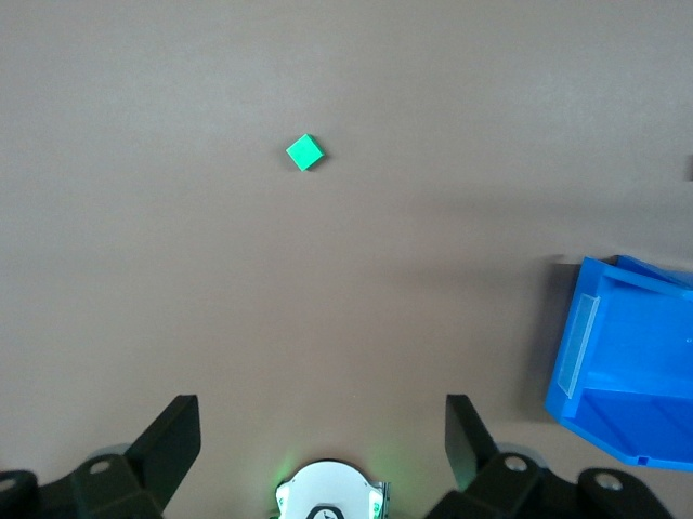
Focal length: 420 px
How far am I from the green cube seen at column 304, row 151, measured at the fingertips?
447 millimetres

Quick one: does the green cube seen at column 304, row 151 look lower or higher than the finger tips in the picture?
higher

